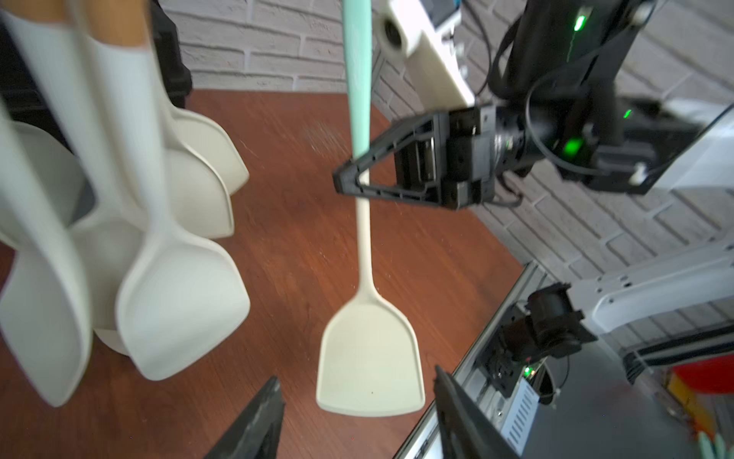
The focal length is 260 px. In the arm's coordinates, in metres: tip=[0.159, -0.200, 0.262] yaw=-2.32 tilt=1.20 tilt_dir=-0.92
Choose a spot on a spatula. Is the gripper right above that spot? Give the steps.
Spatula: pixel (371, 375)
Going straight down, the gripper lands at: (267, 437)
Error right in the picture ≈ 0.065 m
Error up in the picture ≈ 0.036 m
Picture right, in the arm's axes = (cos(yaw), sin(yaw)) = (cos(-2.32), sin(-2.32)) = (-0.681, -0.732)
Picture up, in the arm's axes = (-sin(yaw), cos(yaw)) = (0.732, -0.681)
Move = error right × picture right + error up × picture up = 0.065 × (-0.681, -0.732) + 0.036 × (0.732, -0.681) = (-0.018, -0.072) m
Goal = tip + move = (0.159, -0.200) + (-0.018, -0.072) = (0.141, -0.272) m
Distance to move = √((-0.018)² + (-0.072)²) = 0.074 m
Lined up (within 0.02 m)? 0.074 ≥ 0.02, so no
